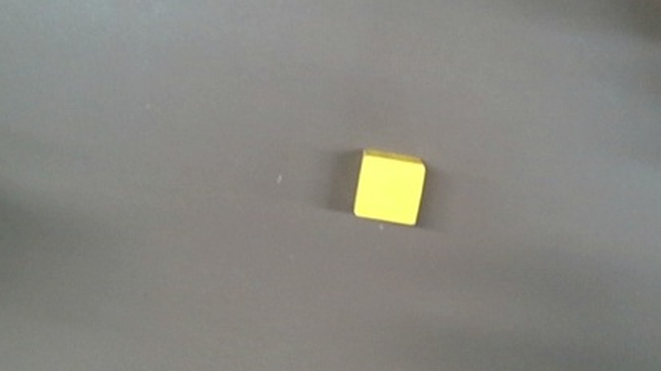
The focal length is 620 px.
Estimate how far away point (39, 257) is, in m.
0.556
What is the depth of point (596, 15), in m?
0.493
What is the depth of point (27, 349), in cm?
57.2
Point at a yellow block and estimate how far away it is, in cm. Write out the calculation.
Pixel: (389, 193)
Endpoints: (384, 221), (395, 155)
Apparent span = √((395 - 384)² + (221 - 155)²) = 67 px
Actual span ≈ 5.3 cm
Distance = focal length · actual span / apparent span = 620 · 5.3 / 67 = 49.0 cm
